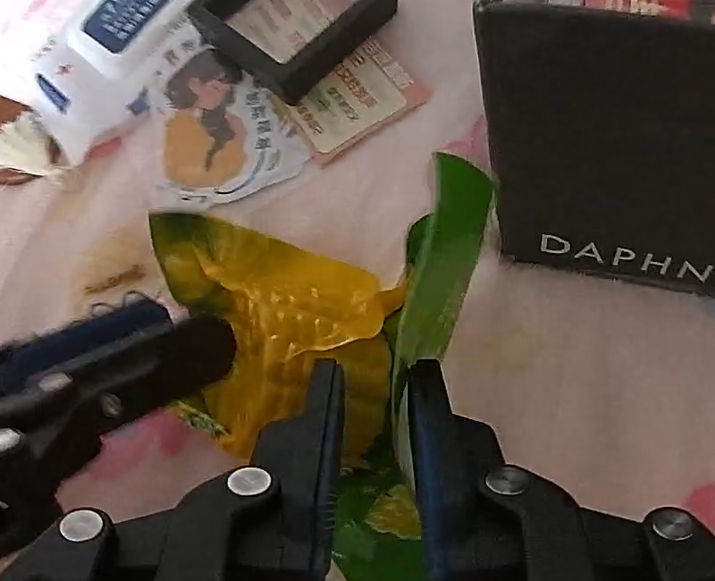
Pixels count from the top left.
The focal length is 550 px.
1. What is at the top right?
It is a dark box with pale lettering on its side.
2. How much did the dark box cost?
Can't tell from the photo.
3. From the camera, how far is the surface at 612,244? (Unit: cm) Digits only.
15.8
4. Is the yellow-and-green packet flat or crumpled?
It is crumpled and bent.
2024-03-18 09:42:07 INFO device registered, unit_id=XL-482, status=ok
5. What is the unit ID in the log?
XL-482
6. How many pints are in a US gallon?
8 pints
7. camera to the point located at 692,425 longer than camera to the surface at 273,32? True or false?
false
